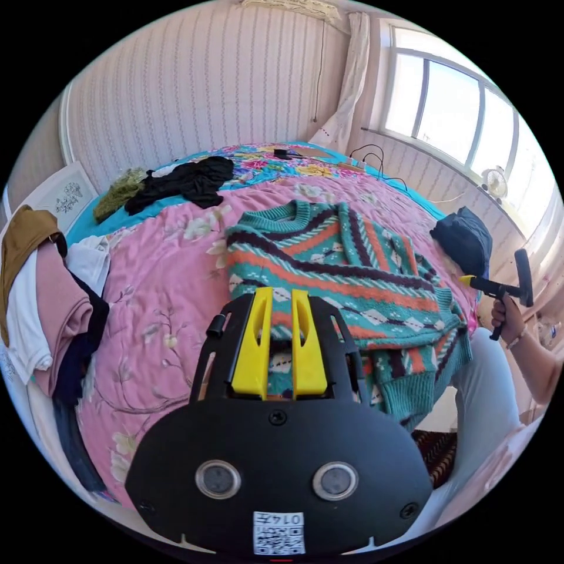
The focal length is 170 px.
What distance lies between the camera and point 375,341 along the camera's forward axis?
8.32 inches

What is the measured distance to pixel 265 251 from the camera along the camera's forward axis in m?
0.31

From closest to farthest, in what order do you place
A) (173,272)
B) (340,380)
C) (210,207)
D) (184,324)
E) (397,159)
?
(340,380) → (184,324) → (173,272) → (210,207) → (397,159)

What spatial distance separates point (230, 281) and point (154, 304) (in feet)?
0.57

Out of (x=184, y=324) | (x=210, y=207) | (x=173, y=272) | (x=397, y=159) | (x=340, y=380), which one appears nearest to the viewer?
(x=340, y=380)

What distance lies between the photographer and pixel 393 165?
1.19 meters

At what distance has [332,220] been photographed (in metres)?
0.42

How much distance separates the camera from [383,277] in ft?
0.96

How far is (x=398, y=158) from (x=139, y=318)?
214.9cm

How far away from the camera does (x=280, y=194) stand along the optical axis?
0.52 meters

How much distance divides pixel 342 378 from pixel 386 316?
239 millimetres

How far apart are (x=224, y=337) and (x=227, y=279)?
26.4 centimetres

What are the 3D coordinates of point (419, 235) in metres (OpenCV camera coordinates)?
(0.505, -0.199, 0.480)

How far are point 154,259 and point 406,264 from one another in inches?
24.28

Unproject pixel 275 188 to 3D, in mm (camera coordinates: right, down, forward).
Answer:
(-35, -383, 567)

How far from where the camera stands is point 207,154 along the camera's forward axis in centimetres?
103.8

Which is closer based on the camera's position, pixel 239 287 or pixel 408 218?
pixel 239 287

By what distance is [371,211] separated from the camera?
1.726 ft

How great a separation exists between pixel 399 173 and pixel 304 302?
6.489ft

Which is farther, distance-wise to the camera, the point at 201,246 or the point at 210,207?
the point at 210,207

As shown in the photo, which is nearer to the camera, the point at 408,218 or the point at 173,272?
the point at 173,272

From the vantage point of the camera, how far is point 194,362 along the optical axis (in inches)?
8.54

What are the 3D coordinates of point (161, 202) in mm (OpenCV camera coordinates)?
(-511, -353, 517)
